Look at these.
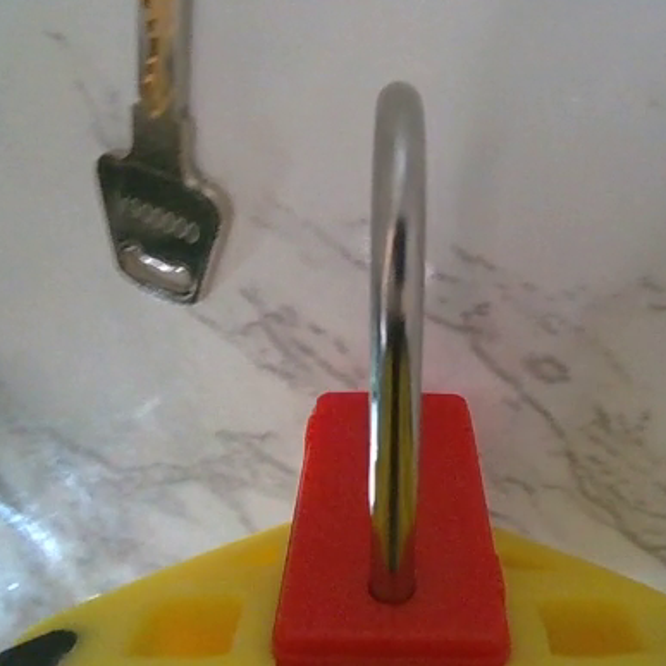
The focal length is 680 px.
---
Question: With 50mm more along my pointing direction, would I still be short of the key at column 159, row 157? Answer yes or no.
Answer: no

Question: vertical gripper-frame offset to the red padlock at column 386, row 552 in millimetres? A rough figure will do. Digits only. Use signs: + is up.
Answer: +25

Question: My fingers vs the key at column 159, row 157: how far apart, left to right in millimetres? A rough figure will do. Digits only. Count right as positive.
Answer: -34

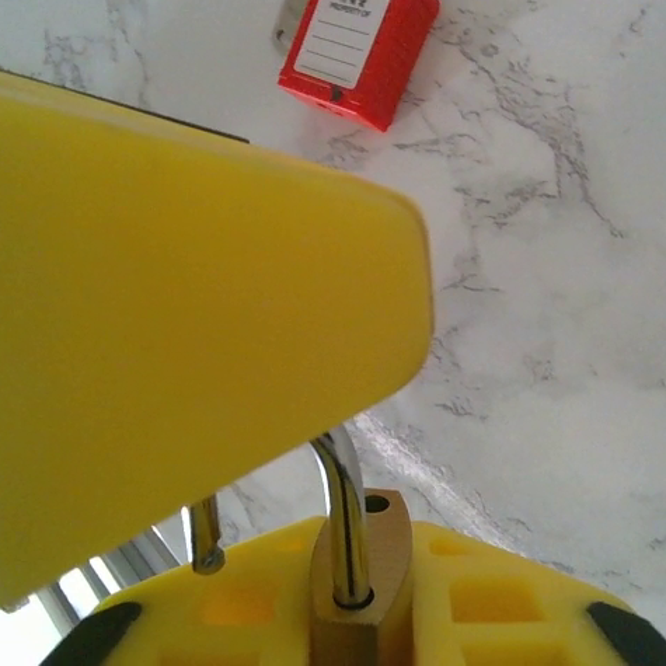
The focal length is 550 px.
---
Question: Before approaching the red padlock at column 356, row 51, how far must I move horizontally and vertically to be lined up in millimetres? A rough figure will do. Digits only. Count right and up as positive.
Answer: [-4, +81]

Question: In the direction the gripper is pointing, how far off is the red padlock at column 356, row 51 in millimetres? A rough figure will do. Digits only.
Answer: 126

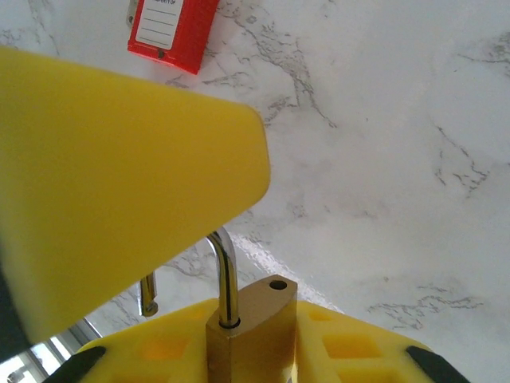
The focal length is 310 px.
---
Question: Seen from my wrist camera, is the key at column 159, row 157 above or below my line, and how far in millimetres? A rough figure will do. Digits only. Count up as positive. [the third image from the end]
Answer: +49

